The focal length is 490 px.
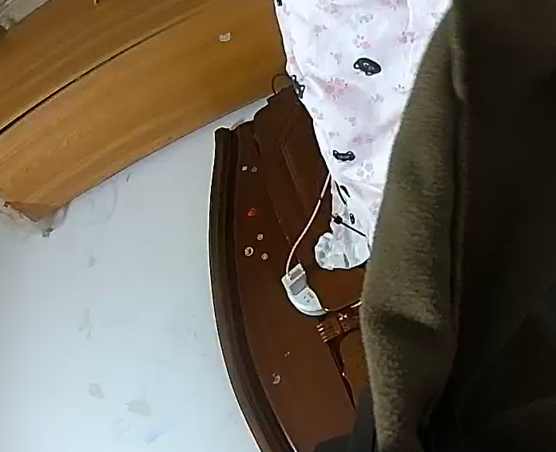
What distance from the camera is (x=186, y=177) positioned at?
155.6cm

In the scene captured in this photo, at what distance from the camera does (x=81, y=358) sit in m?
1.407

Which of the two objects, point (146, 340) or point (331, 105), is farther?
point (146, 340)

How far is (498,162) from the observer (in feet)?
0.310

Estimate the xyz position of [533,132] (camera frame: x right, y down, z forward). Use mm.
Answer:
(55, -22, 95)

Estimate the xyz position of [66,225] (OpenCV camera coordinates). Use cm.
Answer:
(-76.6, -1.4, 164.9)

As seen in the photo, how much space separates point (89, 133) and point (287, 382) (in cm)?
97.6

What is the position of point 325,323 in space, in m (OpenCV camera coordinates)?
(0.110, 0.231, 1.143)

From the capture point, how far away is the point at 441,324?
85 millimetres

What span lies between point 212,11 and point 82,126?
0.534m

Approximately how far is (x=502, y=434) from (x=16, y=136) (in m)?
1.592

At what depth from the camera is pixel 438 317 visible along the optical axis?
0.085 m

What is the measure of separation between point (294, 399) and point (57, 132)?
3.487 ft

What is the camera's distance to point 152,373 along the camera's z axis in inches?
51.71

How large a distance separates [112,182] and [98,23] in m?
0.548

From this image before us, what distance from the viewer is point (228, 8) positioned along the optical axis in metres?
1.260

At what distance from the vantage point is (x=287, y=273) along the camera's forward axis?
47.26 inches

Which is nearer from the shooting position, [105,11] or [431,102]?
[431,102]

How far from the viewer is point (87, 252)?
156.8 centimetres

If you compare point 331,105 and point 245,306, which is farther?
point 245,306

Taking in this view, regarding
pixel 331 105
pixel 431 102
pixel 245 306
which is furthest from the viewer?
pixel 245 306

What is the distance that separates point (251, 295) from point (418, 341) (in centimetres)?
119.6

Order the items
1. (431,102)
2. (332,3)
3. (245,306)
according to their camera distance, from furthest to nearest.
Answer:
(245,306) > (332,3) > (431,102)
